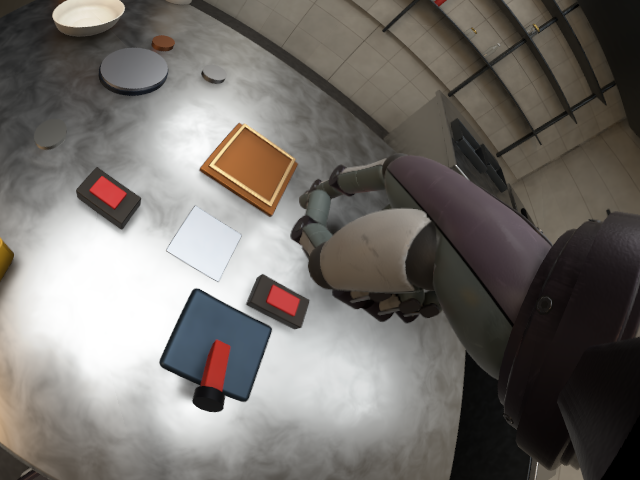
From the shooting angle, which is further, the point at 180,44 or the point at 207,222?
the point at 180,44

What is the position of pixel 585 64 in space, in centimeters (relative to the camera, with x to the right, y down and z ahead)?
(232.2, -153.5, 135.9)

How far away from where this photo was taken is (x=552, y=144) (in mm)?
2260

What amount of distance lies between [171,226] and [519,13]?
2.912m

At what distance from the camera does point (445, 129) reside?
4.866ft

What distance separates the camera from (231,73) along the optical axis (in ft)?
1.885

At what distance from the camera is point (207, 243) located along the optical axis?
15.77 inches

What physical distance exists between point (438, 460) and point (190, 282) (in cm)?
66.6

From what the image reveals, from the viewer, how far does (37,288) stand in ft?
0.750

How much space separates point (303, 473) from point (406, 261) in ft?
1.431

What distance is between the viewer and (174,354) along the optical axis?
30.1cm

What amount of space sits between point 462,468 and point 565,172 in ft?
9.934

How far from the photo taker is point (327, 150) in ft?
2.171

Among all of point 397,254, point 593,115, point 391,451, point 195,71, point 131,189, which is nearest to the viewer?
point 397,254

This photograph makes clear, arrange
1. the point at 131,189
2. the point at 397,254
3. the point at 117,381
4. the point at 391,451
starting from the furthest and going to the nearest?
the point at 391,451 > the point at 131,189 > the point at 117,381 > the point at 397,254

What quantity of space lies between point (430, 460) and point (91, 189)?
2.695ft

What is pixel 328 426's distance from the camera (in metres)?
0.395

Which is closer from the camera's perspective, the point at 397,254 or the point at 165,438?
the point at 397,254

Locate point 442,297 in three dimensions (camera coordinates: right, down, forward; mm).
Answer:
(33, 15, 71)

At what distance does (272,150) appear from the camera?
54.1cm

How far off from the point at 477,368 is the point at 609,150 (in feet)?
8.908

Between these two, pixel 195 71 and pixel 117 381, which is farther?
pixel 195 71

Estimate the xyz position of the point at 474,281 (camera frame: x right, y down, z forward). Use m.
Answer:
(0.037, 0.010, 0.061)
